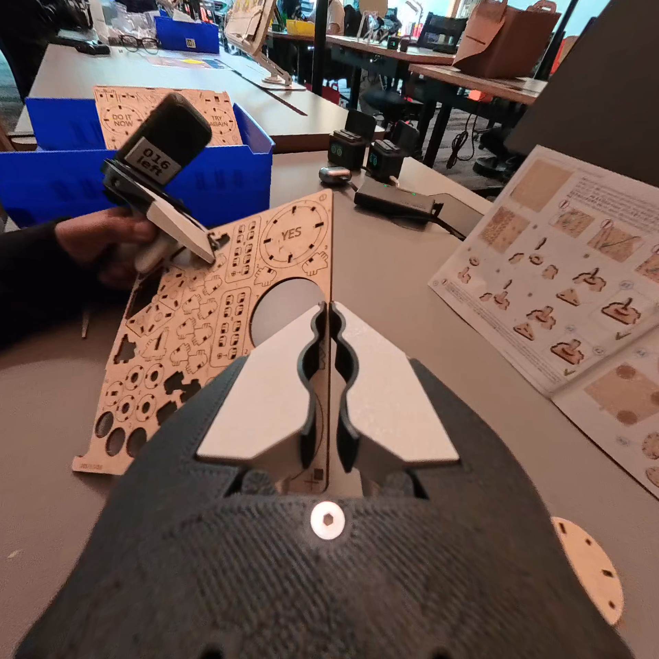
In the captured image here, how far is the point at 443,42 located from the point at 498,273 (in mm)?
3210

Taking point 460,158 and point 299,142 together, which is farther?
point 460,158

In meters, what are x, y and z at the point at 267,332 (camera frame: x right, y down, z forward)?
(-0.037, 0.002, 0.165)

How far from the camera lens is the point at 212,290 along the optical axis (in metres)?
0.197

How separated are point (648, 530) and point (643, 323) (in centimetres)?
14.9

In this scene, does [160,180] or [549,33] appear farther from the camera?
[549,33]

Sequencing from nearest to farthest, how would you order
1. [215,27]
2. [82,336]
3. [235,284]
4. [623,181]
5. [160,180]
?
1. [235,284]
2. [623,181]
3. [82,336]
4. [160,180]
5. [215,27]

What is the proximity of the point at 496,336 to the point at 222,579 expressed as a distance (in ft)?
1.059

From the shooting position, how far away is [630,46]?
0.229 metres

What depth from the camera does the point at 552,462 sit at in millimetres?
223

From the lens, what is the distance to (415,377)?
0.087 meters

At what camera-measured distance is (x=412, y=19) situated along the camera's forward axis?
444.8cm

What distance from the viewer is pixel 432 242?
430 millimetres

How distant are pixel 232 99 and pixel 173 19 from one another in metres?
1.073

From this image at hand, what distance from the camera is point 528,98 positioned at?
4.263 feet

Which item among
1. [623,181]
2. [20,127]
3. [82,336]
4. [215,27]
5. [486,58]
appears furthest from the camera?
[486,58]

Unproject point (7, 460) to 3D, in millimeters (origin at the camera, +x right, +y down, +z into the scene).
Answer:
(-218, 89, 187)

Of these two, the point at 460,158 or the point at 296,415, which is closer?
the point at 296,415

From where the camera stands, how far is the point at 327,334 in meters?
0.135

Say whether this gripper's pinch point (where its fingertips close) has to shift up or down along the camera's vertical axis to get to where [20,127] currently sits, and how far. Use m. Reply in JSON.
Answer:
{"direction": "up", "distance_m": 0.336}

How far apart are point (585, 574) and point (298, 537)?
9.53 inches

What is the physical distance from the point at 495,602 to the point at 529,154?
367 millimetres

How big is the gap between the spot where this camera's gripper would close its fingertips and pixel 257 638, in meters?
0.128

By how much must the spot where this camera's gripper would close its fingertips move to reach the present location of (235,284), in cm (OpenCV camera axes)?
(-6.4, -1.6, 3.7)

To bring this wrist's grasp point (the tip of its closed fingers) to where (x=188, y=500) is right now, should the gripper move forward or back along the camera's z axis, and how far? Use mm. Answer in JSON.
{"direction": "back", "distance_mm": 97}

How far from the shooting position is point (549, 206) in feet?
0.855

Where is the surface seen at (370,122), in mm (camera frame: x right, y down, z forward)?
(83, -417, 555)
